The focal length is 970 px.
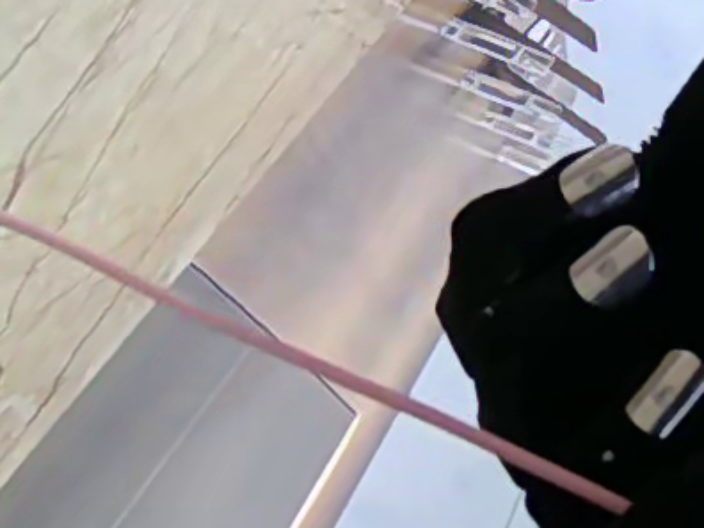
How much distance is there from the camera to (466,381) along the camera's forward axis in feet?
1.99

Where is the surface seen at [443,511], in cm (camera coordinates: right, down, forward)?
(5.3, 14.0, 55.3)

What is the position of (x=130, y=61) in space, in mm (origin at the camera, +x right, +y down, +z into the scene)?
(-76, -74, 395)

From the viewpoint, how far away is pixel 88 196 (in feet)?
1.38

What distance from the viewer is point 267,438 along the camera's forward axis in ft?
1.84

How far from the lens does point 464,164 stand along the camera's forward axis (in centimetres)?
72.9

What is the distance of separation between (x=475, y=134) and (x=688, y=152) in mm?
613

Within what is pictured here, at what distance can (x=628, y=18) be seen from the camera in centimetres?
97.3

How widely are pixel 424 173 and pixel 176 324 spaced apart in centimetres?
21.6

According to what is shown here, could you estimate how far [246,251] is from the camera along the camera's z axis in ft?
2.09

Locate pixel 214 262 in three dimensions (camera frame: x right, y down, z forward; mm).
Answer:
(-75, -1, 623)

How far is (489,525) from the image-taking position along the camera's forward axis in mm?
552

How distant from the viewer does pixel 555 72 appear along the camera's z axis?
0.87 metres

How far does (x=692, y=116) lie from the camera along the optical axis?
0.15m
